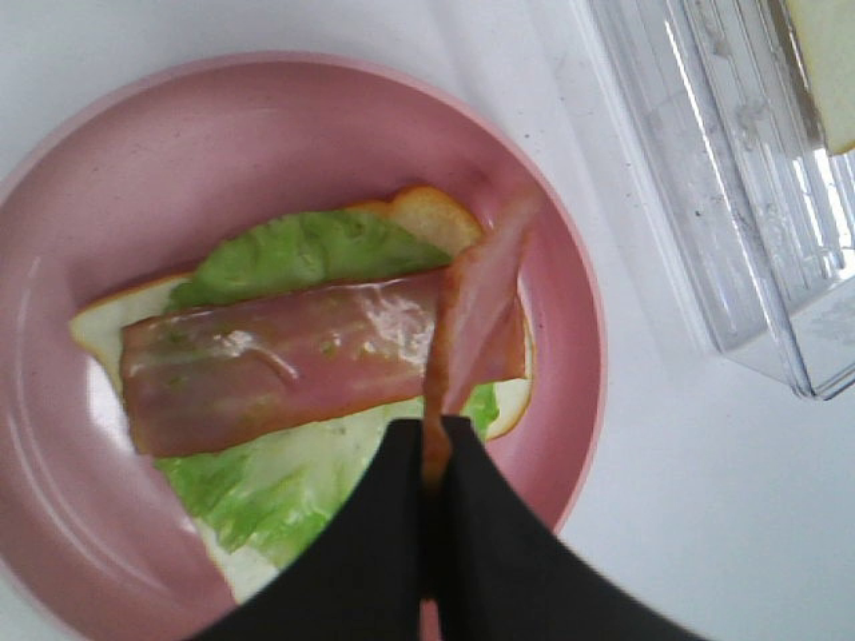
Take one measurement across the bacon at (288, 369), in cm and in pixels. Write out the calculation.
True span ~ 4.1 cm
Edges: (276, 297), (298, 423)
Span in pixels = sqrt((298 - 276)**2 + (423 - 297)**2) = 128 px
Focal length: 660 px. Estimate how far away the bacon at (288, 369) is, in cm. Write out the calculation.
Distance = focal length * true span / span in pixels = 660 * 4.1 / 128 = 21.1 cm
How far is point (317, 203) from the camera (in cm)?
23.1
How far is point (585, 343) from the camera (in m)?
0.24
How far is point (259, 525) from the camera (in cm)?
21.1
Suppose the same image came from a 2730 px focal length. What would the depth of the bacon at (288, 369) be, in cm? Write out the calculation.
Distance = focal length * true span / span in pixels = 2730 * 4.1 / 128 = 87.4 cm
